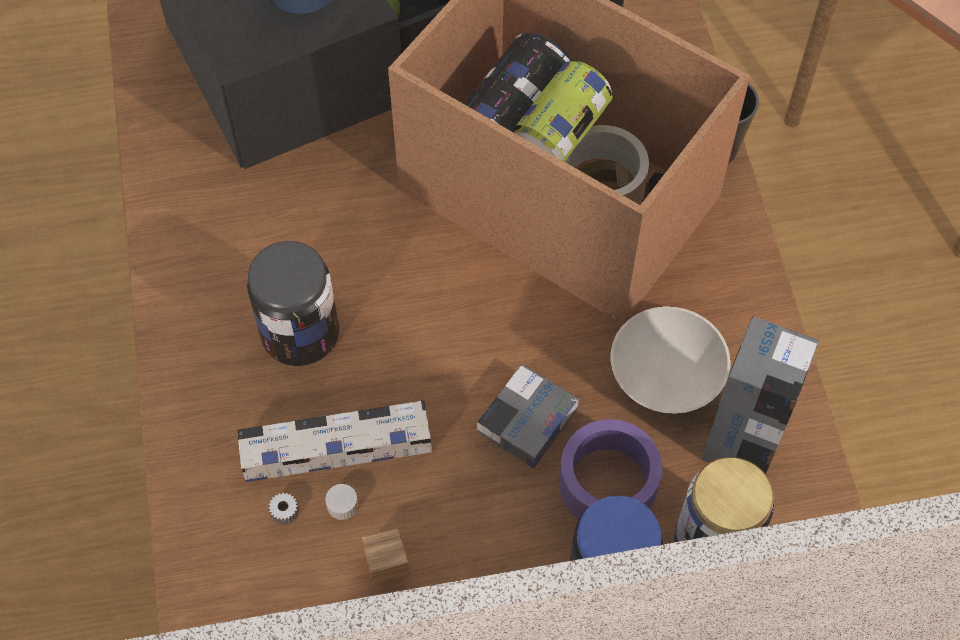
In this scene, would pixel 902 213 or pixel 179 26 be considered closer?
pixel 179 26

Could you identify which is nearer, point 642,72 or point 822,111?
point 642,72

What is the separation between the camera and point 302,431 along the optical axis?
151.6 centimetres

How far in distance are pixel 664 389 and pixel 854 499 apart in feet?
0.725

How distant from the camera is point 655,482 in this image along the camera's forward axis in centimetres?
147.7

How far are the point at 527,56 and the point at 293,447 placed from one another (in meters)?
0.473

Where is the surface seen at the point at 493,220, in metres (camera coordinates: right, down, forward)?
(0.014, -0.107, 1.614)

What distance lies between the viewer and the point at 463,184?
5.229 feet

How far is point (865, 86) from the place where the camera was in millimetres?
2760

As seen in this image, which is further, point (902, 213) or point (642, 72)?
point (902, 213)

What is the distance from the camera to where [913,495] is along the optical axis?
7.808 ft

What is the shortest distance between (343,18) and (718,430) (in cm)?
59.4

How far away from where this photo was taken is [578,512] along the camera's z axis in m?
1.494

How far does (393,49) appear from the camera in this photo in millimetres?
1659

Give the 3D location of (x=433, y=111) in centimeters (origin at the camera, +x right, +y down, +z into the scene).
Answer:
(-4.7, -20.9, 151.4)

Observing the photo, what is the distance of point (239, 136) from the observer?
165.7 centimetres

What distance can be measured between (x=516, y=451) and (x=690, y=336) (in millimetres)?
228

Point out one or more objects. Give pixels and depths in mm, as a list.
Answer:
- jar (725, 500): 1375 mm
- bowl (670, 360): 1590 mm
